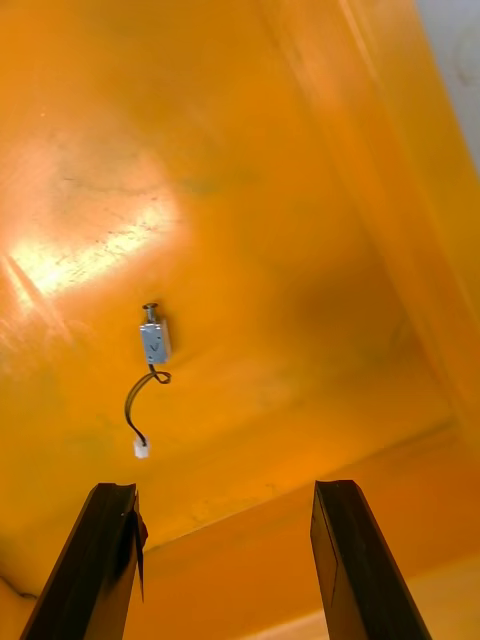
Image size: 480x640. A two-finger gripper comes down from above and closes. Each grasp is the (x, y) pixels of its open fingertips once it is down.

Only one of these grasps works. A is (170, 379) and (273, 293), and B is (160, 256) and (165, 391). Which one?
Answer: B

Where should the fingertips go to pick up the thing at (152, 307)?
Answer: [[123, 331], [191, 325]]

